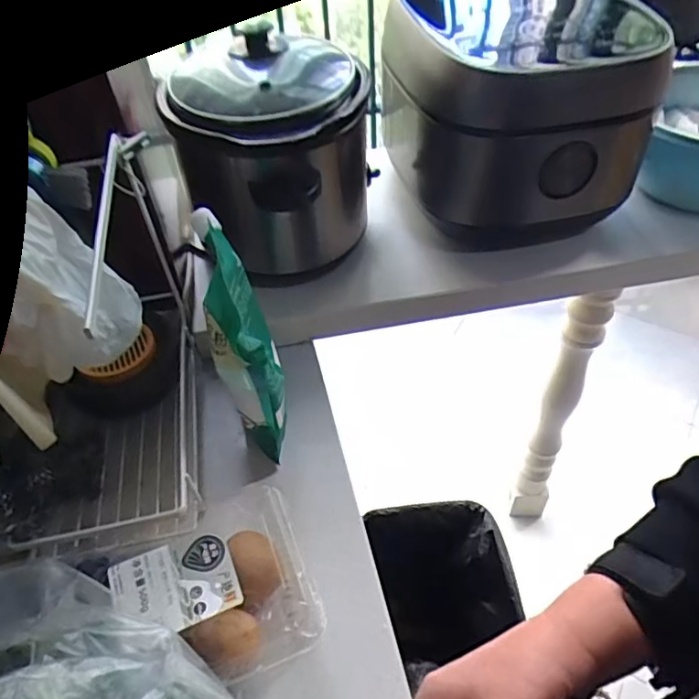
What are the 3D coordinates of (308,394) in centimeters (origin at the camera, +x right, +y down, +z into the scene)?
(-4.2, 4.6, 58.1)

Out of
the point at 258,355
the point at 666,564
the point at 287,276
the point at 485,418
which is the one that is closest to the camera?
the point at 666,564

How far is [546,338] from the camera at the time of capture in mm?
1147

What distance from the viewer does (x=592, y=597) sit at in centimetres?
32.0

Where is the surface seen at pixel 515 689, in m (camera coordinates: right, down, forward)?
(0.088, 0.179, 0.300)

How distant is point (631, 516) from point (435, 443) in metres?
0.510

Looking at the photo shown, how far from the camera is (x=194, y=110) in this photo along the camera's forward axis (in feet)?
1.716

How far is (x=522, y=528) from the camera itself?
4.529ft

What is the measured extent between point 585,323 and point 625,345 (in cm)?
91.5

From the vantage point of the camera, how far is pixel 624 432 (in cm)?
150.2

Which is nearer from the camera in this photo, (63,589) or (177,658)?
(177,658)

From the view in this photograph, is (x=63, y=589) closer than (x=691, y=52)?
Yes

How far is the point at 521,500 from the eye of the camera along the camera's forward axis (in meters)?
1.341

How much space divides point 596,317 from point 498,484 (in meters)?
0.596

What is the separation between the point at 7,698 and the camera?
0.266 m

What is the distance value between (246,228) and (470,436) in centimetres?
92.2

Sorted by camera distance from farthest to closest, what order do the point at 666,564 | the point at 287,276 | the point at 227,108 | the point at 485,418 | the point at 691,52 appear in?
the point at 691,52 → the point at 485,418 → the point at 287,276 → the point at 227,108 → the point at 666,564

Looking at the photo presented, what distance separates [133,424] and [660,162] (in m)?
0.638

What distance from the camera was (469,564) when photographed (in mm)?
950

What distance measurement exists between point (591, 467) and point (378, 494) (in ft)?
1.805

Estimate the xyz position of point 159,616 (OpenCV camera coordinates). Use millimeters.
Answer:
(-125, 176, 376)

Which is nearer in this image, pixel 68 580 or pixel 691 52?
pixel 68 580

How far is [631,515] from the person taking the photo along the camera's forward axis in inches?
54.24
